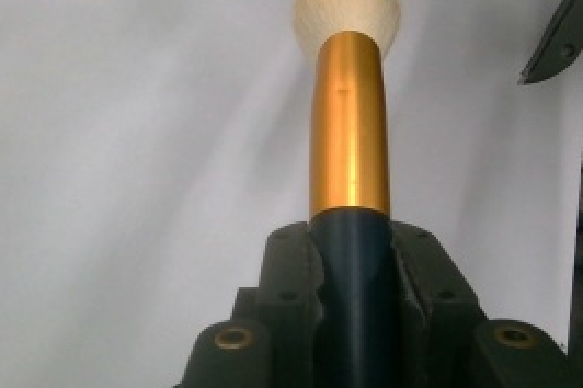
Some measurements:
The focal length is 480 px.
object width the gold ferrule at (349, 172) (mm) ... 14
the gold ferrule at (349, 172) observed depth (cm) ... 8.5
